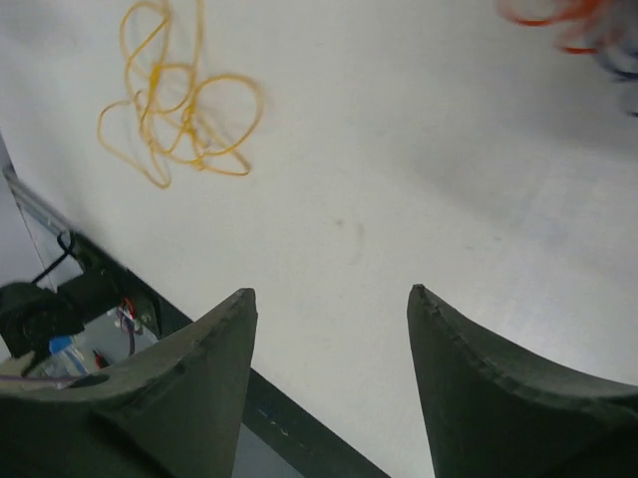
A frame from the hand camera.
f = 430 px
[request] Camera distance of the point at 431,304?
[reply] 11.8 centimeters.
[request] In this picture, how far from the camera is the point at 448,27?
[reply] 18.7 centimeters.
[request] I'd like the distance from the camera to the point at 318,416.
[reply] 41.7 centimeters.
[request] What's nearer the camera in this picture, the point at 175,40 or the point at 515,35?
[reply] The point at 515,35.
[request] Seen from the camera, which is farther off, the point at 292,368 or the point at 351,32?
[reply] The point at 292,368.
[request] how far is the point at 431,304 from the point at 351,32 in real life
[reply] 15.9 centimeters.
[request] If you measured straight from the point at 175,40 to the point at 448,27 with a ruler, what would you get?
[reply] 20.3 centimeters.
